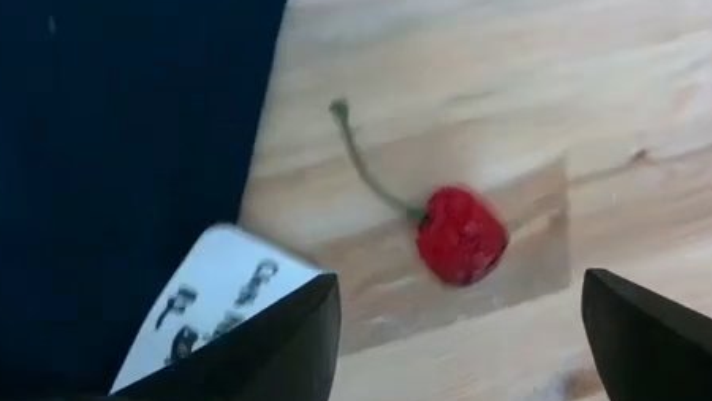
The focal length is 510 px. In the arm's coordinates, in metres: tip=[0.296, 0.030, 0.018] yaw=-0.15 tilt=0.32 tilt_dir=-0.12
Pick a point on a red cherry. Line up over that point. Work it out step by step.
Red cherry: at (462, 235)
Where the gripper would land: (439, 270)
Error right in the image: about 0.005 m
Error up in the image: about 0.009 m
Image right, in the arm's axes = (cos(yaw), sin(yaw)) = (cos(-0.15), sin(-0.15)) = (0.989, -0.149)
Image up, in the arm's axes = (-sin(yaw), cos(yaw)) = (0.149, 0.989)
Move = error right * image right + error up * image up = 0.005 * (0.989, -0.149) + 0.009 * (0.149, 0.989) = (0.006, 0.008) m
Target = tip + move = (0.296, 0.030) + (0.006, 0.008) = (0.302, 0.038) m
Length of the move = sqrt(0.006^2 + 0.008^2) = 0.010 m
Already lined up (within 0.02 m)? 0.010 < 0.02, so yes
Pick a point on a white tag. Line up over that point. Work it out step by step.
White tag: at (209, 311)
Where the gripper would land: (439, 270)
Error right in the image: about -0.052 m
Error up in the image: about -0.006 m
Image right, in the arm's axes = (cos(yaw), sin(yaw)) = (cos(-0.15), sin(-0.15)) = (0.989, -0.149)
Image up, in the arm's axes = (-sin(yaw), cos(yaw)) = (0.149, 0.989)
Move = error right * image right + error up * image up = -0.052 * (0.989, -0.149) + (-0.006) * (0.149, 0.989) = (-0.052, 0.002) m
Target = tip + move = (0.296, 0.030) + (-0.052, 0.002) = (0.244, 0.032) m
Length of the move = sqrt((-0.052)^2 + 0.002^2) = 0.052 m
Already lined up (within 0.02 m)? 0.052 >= 0.02, so no
